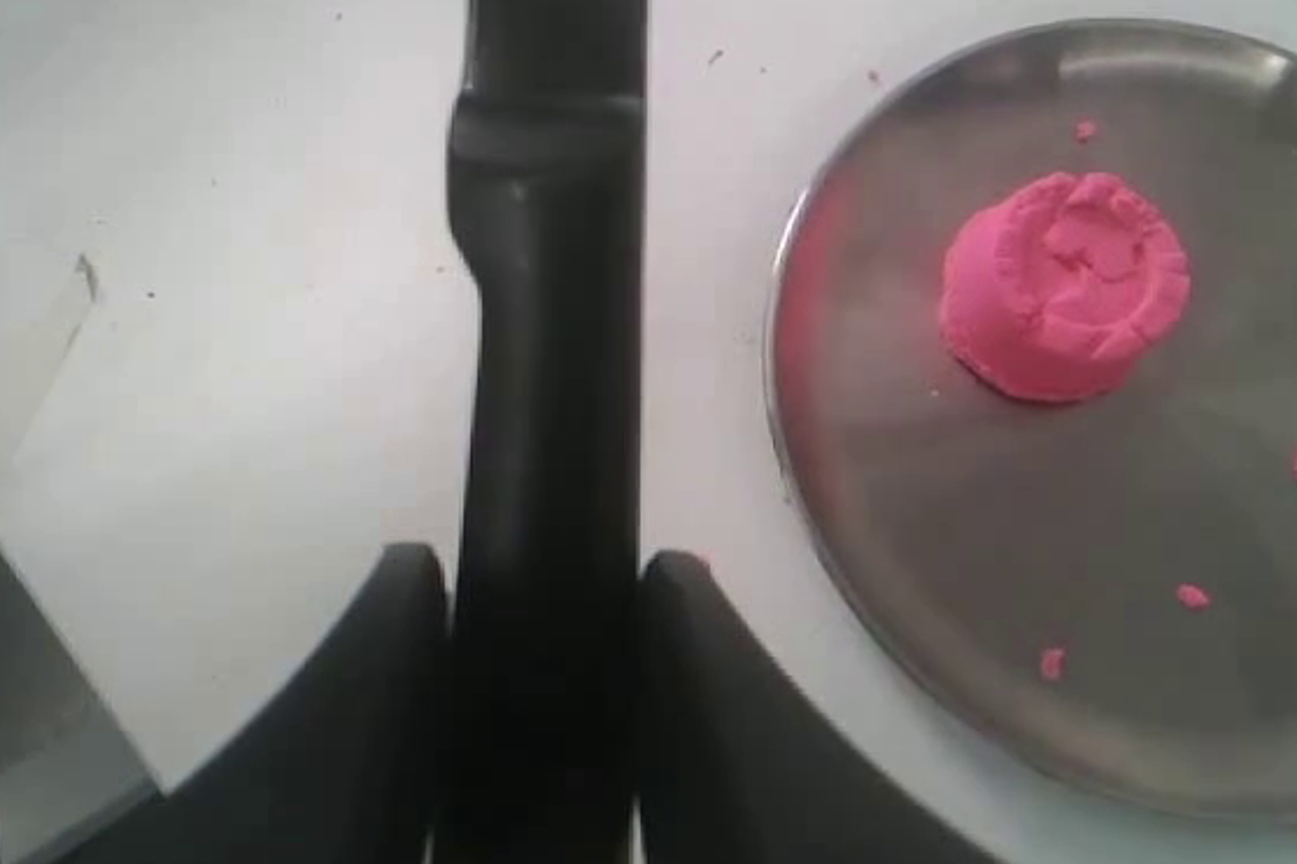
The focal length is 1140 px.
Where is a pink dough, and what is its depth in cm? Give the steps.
Pixel: (1060, 287)
Edges: (979, 212), (1137, 357)
Size in pixels = sqrt((1137 - 979)**2 + (357 - 212)**2) = 214 px
True size ~ 7.1 cm
Distance = focal length * true size / size in pixels = 1140 * 7.1 / 214 = 37.8 cm
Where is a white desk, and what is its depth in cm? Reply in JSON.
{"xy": [238, 222], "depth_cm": 43.0}
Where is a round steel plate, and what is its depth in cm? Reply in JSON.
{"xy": [939, 574], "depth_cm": 35.7}
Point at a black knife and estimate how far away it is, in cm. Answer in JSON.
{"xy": [550, 338], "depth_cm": 11.1}
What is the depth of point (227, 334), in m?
0.412
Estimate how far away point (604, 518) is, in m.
0.109
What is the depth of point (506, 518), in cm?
10.9
